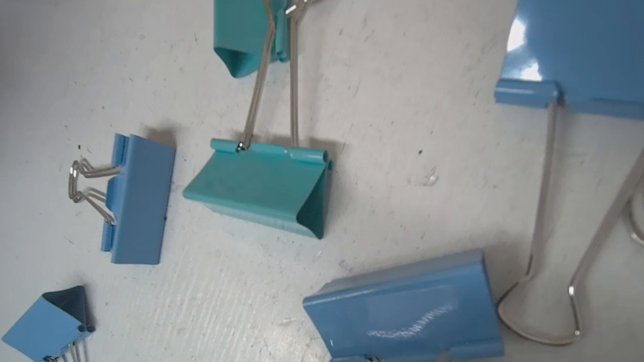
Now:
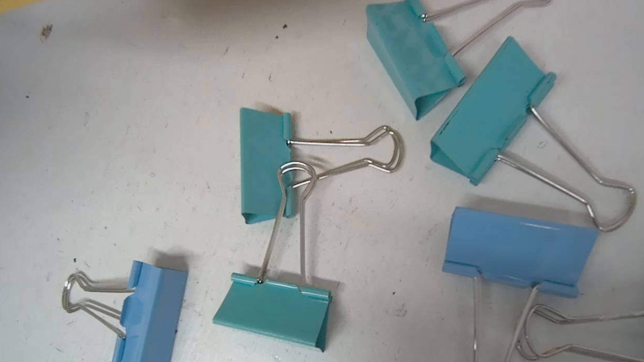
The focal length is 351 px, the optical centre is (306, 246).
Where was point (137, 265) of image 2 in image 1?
[121, 140]
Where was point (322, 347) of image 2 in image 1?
[319, 232]
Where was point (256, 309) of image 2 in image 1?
[237, 181]
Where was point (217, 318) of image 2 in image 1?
[189, 194]
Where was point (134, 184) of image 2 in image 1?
[125, 53]
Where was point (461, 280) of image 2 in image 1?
[531, 119]
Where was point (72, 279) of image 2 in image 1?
[76, 167]
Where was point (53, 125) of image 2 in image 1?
[57, 2]
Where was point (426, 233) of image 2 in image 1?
[479, 52]
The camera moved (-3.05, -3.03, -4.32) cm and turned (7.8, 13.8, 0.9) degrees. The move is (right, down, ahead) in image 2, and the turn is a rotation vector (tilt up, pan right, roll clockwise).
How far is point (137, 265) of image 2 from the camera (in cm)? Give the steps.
Match in image 1: (121, 140)
Lens distortion: small, but non-square pixels can throw off triangulation
Depth ≈ 17.2 cm
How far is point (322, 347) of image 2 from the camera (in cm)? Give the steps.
Match in image 1: (319, 232)
Lens distortion: small, but non-square pixels can throw off triangulation
Depth ≈ 15.2 cm
